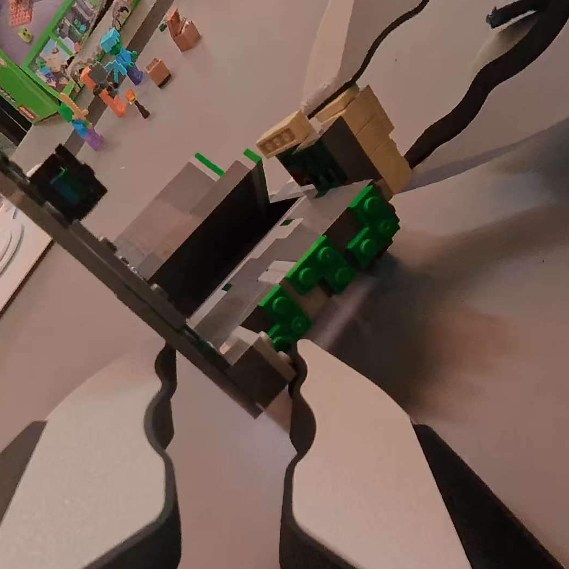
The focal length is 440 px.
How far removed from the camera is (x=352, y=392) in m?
0.10

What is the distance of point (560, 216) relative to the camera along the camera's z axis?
0.573 ft

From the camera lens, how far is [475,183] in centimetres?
20.0

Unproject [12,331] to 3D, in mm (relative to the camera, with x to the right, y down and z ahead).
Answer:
(-221, 40, 329)

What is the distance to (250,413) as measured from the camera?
0.11 m

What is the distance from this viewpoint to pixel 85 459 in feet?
0.24

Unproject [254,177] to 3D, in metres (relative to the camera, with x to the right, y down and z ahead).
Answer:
(-0.013, -0.037, 0.177)

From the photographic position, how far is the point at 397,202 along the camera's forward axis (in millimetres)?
214

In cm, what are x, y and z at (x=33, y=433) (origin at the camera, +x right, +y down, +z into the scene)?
(-5.1, 3.0, 7.8)

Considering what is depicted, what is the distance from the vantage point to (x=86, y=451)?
7.5cm

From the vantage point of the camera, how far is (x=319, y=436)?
3.36 inches

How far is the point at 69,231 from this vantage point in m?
0.09
